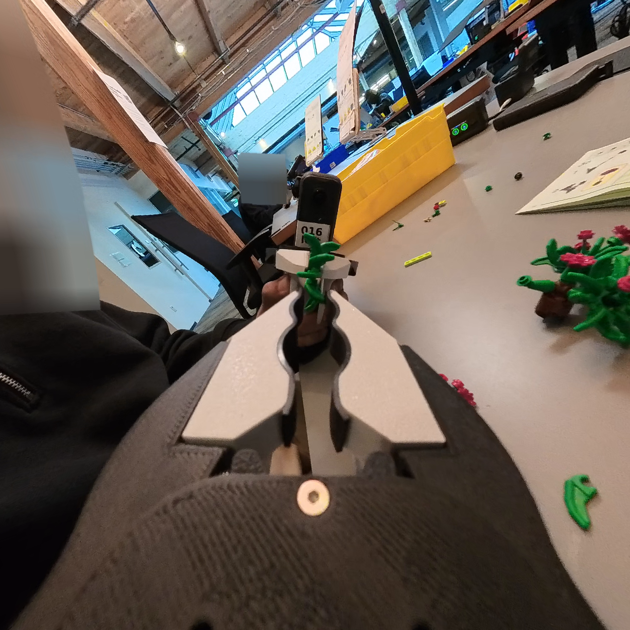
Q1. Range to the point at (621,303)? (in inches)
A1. 5.1 in

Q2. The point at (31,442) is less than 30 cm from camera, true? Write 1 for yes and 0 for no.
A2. 1

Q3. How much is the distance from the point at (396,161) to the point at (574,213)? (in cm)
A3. 33.7 cm

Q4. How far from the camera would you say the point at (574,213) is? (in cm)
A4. 22.3 cm

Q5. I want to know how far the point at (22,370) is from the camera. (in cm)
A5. 22.2 cm

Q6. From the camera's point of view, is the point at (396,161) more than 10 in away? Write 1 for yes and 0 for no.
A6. 1

